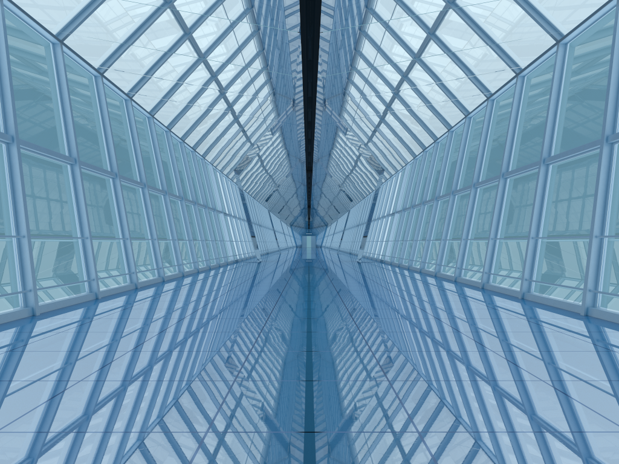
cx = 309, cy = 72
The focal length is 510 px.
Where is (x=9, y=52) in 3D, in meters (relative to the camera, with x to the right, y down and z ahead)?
(-23.33, -1.54, 39.87)

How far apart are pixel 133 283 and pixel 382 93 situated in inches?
248

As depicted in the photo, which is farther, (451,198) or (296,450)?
(451,198)

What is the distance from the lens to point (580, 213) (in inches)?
1216

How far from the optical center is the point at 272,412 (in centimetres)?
273

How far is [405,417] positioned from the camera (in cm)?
265

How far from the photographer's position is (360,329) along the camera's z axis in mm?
5337

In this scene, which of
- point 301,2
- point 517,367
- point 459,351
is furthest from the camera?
point 301,2

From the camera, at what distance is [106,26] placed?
8265 mm

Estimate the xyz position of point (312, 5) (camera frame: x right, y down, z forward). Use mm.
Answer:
(41, -842, 6383)

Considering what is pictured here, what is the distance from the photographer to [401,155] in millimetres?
21168

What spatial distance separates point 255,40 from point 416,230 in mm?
13041

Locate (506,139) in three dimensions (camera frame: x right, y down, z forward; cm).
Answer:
(429, 145, 1111)

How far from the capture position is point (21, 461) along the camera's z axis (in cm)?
211

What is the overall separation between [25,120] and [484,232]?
3065cm

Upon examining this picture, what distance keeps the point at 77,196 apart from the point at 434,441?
7908 millimetres

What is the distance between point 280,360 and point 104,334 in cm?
217

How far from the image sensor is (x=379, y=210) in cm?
2467

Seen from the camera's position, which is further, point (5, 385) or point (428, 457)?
point (5, 385)

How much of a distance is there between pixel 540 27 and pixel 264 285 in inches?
295

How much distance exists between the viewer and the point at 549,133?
914 centimetres

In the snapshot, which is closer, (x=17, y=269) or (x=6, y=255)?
(x=6, y=255)

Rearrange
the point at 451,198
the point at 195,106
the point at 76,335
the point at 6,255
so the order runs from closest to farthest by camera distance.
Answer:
1. the point at 76,335
2. the point at 195,106
3. the point at 451,198
4. the point at 6,255
